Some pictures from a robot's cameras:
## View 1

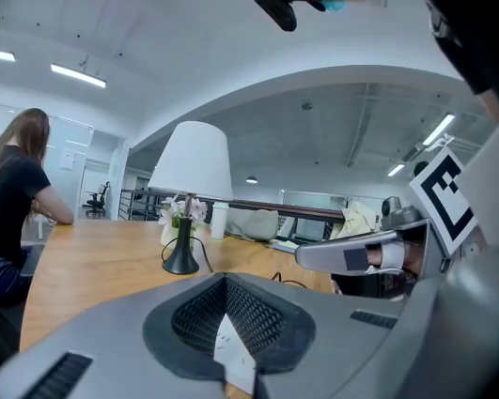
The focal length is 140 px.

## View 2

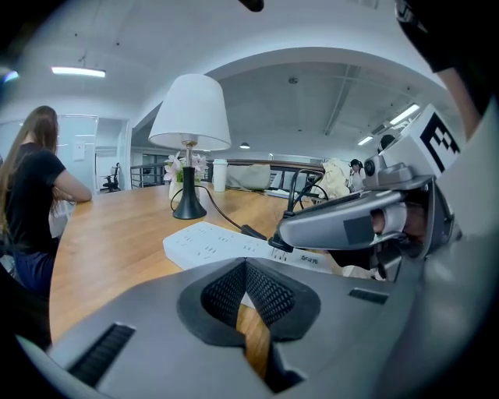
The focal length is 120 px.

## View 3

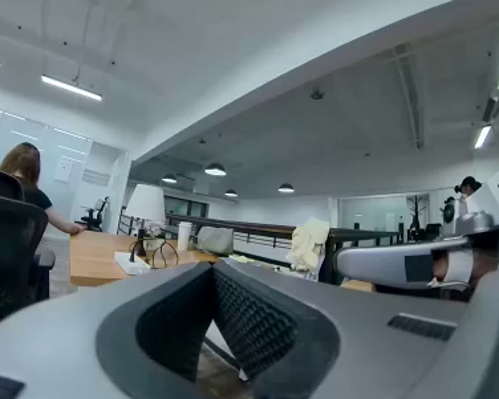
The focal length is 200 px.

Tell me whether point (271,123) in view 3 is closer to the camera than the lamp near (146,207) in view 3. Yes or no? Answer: No
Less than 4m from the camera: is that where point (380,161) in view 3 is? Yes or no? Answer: No
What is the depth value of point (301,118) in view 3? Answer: Maybe 3.62m.
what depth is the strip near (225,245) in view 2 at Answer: I'd estimate 0.15m.
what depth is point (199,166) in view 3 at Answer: Its depth is about 6.10m.
